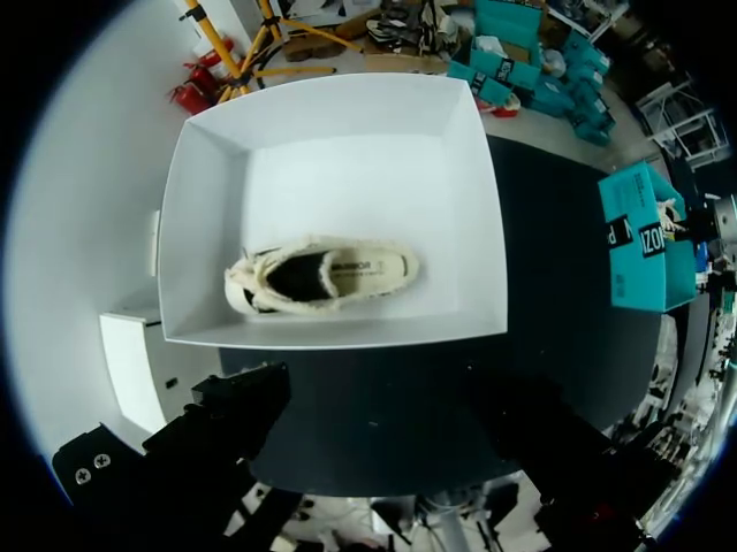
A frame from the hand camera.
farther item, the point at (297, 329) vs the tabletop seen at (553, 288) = The tabletop seen at (553, 288)
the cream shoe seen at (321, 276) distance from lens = 25.7cm
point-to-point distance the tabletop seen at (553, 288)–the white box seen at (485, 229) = 23.4cm
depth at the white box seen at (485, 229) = 23.6cm
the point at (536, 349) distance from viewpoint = 34.4cm
